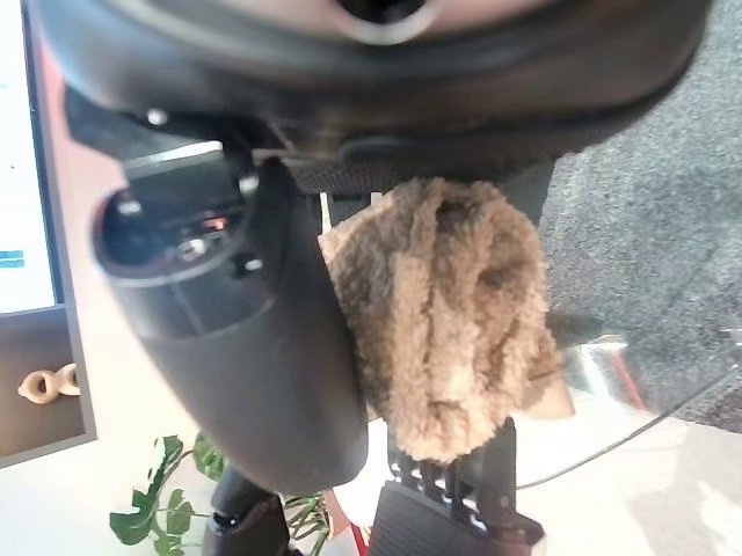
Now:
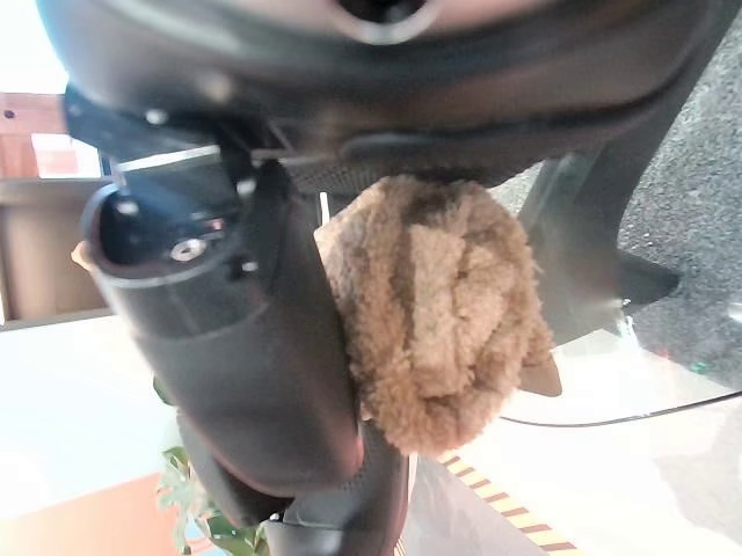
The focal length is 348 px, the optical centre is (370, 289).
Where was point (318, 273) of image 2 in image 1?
on the gripper
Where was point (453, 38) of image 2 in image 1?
on the gripper
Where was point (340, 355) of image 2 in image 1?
on the gripper
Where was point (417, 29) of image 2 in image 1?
on the gripper
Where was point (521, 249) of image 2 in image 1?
moved
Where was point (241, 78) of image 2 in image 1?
on the gripper
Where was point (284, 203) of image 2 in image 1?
on the gripper
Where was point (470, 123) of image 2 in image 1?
on the gripper
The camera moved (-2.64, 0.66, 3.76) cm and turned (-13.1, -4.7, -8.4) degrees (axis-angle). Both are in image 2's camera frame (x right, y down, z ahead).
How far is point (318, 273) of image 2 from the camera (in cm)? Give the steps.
Match in image 1: it moves with the camera, so can't triangulate
Estimated depth ≈ 7.0 cm
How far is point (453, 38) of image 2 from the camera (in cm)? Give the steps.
Match in image 1: it moves with the camera, so can't triangulate
Estimated depth ≈ 4.2 cm
